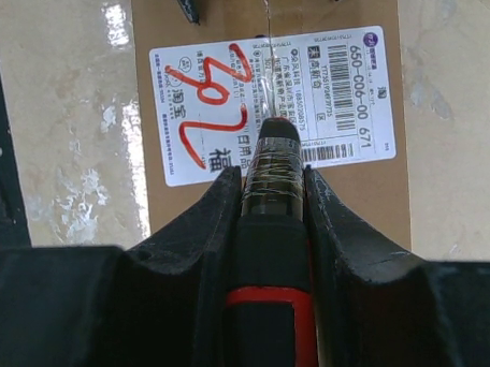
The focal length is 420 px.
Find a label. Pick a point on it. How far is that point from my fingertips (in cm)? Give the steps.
Where the fingertips would meet: at (273, 177), depth ≈ 14.9 cm
Label: at (327, 77), depth ≈ 23.5 cm
Ahead = object depth − fingertip depth = 23.5 − 14.9 = 8.6 cm
Right of the fingertips ≈ 2.9 cm
Down from the fingertips ≈ -4.5 cm
Distance = √(ahead² + right² + down²) = √(8.6² + 2.9² + (-4.5)²) = 10.1 cm
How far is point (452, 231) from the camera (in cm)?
34.2
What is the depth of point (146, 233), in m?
0.321
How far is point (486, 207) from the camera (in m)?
0.344
